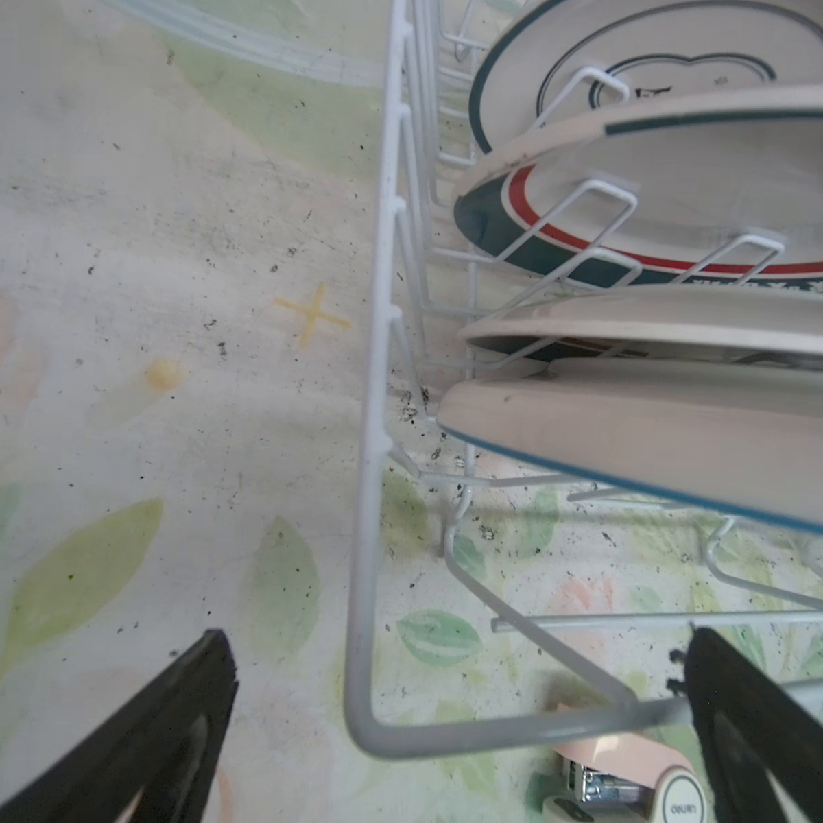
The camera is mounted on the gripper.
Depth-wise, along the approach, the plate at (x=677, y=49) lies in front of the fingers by 13.7 cm.
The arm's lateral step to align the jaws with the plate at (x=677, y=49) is 8.0 cm right.
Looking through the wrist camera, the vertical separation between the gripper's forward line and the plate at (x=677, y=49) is 11.7 cm up.
